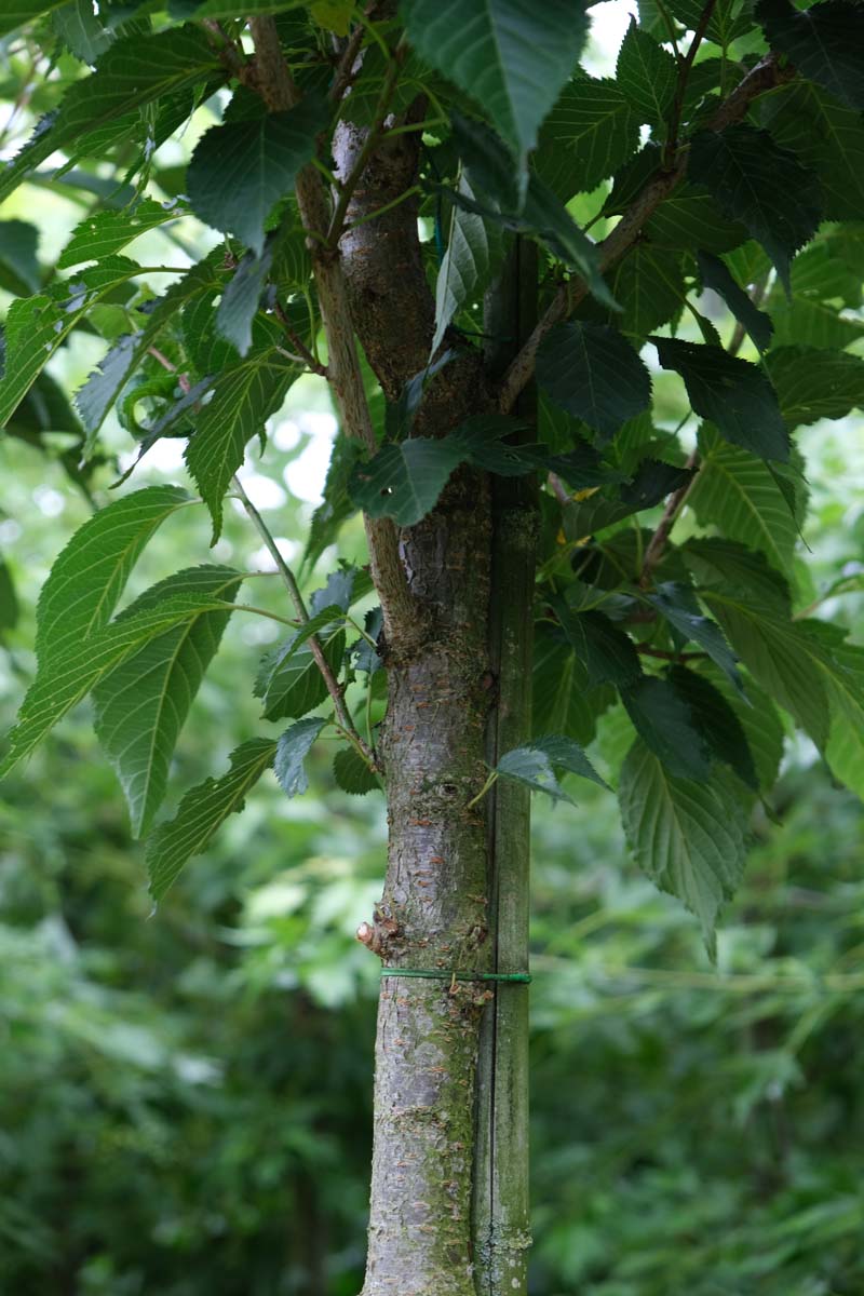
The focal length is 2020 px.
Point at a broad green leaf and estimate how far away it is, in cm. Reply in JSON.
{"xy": [158, 688], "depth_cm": 134.9}
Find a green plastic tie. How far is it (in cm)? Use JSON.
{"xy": [459, 974], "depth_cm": 118.2}
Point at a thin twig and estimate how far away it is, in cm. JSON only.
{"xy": [305, 617], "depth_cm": 131.3}
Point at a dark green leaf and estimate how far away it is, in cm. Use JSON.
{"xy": [759, 188], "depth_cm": 115.2}
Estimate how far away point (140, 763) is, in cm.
135.3
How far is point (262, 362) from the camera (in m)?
1.20
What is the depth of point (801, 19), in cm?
111.6
